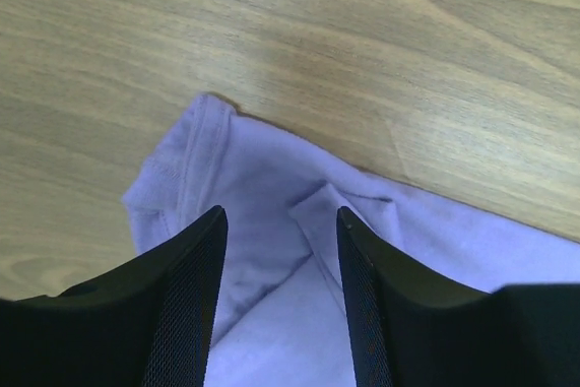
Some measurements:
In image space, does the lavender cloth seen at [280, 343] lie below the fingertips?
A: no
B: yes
B
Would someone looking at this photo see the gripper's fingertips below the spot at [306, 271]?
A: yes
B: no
B
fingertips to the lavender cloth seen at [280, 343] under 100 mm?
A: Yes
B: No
A
